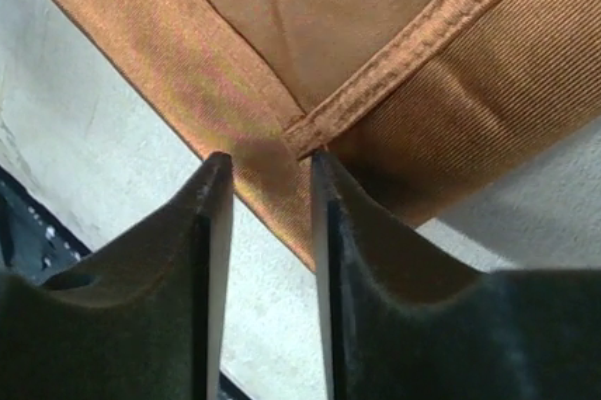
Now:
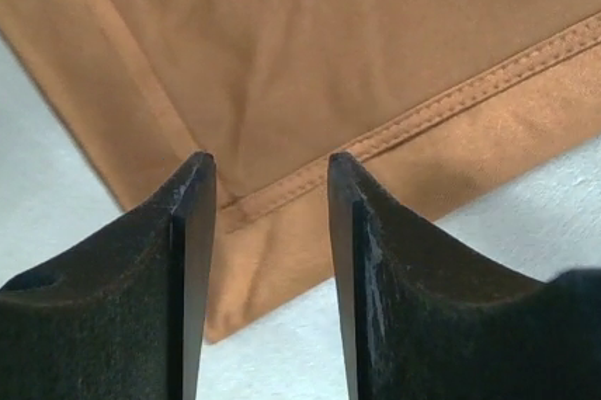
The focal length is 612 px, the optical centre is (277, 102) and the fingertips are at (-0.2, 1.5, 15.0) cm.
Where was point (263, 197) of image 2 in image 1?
[330, 109]
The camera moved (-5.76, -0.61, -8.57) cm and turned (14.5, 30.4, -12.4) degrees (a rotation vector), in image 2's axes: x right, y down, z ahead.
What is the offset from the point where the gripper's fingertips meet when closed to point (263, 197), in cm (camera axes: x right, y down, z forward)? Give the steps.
In image 1: (330, 109)
Lens distortion: small
Corrected for the turn = (330, 109) rotated by (-14.5, -30.4, 12.4) degrees = (-41, 253)
Disparity in x = -41 - 263 = -304 px
Pixels from centre = -41 - 277 = -318 px
Depth = (focal length · move right - pixels from centre · move ahead) / disparity = (612 · (-5.76) - (-318) · (-8.57)) / (-304) = (-3525.12 - 2725.26) / (-304) = -6250.38 / (-304) = 20.6 cm
Right of the camera = (x - centre x) · depth / focal length = (263 - 277) · 20.6 / 612 = -0.5 cm
Down from the camera = (y - centre y) · depth / focal length = (197 - 102) · 20.6 / 612 = 3.2 cm
Offset = (right, down, depth) - fingertips = (-0.5, 3.2, 20.6) - (-0.2, 1.5, 15.0) = (-0.3, 1.7, 5.6) cm
Is that point where the fingertips would close? no
